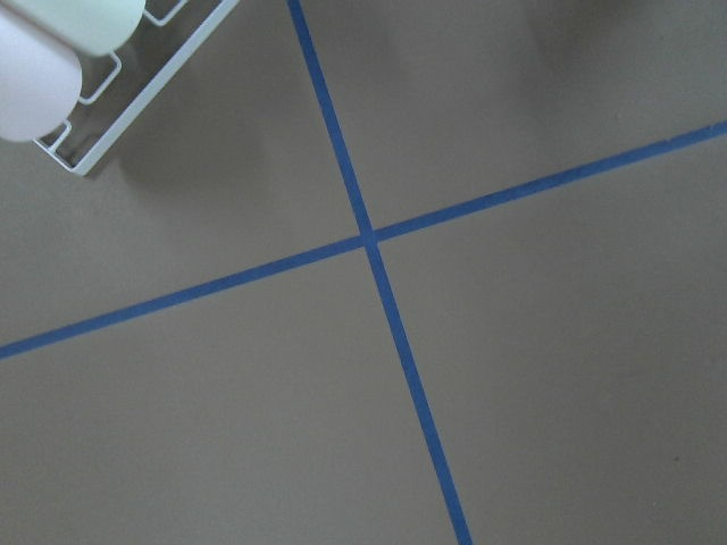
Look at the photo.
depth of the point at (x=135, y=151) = 42 cm
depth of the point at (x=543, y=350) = 39 cm
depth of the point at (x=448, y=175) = 40 cm
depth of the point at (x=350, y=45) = 42 cm
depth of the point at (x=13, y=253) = 42 cm
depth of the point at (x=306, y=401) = 40 cm
